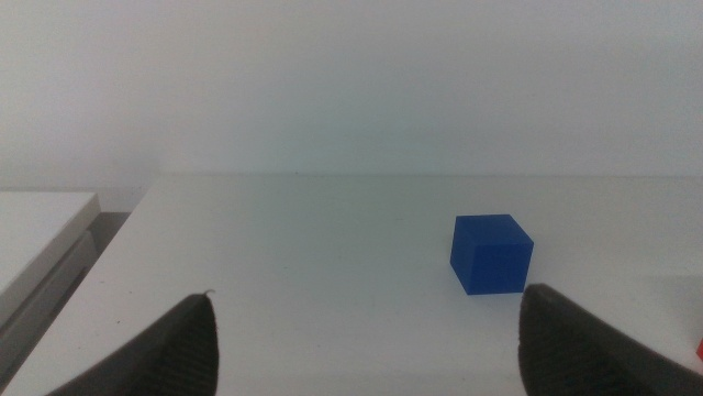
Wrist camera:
How far laterally do the gripper fingers have to travel to be aligned with the blue cube (inches)? Maybe 4.4 inches right.
Where along the depth axis is the blue cube, counting from the camera (inches)? 16.2 inches.
